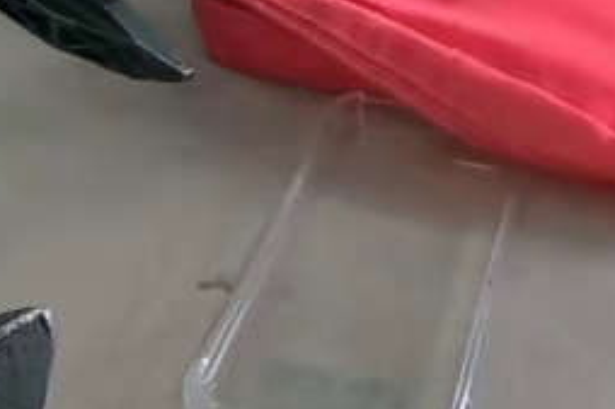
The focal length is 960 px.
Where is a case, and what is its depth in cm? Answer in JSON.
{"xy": [332, 369], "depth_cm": 22.7}
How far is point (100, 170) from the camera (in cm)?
27.5
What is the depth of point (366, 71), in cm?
27.8
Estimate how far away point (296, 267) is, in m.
0.249
